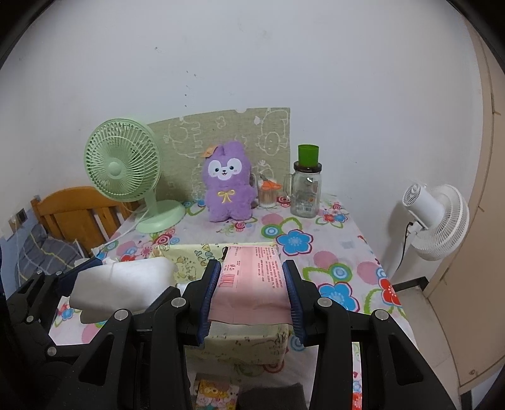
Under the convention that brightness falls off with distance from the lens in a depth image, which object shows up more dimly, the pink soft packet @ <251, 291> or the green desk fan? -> the green desk fan
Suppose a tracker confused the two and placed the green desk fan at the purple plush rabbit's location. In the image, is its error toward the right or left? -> right
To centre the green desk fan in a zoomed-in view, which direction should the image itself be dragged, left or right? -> right
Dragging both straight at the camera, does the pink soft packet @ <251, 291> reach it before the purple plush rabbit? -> yes
